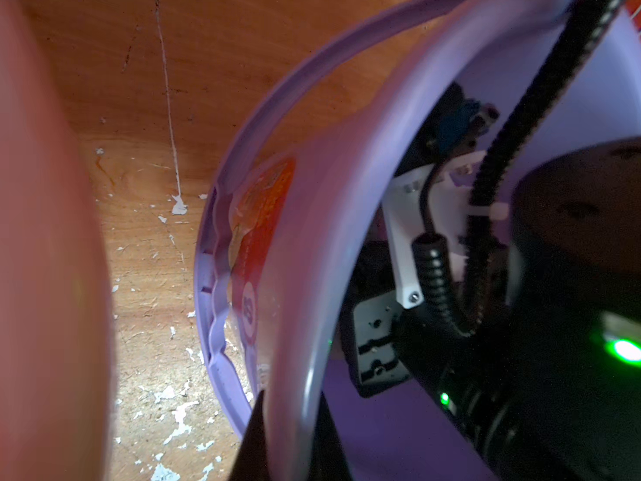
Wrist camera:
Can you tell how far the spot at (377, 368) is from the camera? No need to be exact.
Roughly 6 in
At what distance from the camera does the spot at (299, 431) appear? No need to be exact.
Roughly 3 in
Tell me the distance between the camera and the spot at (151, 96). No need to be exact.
Roughly 7 in
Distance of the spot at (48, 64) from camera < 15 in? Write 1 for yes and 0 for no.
1
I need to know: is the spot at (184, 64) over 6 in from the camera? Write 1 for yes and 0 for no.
1
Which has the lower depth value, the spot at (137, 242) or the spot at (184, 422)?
The spot at (137, 242)
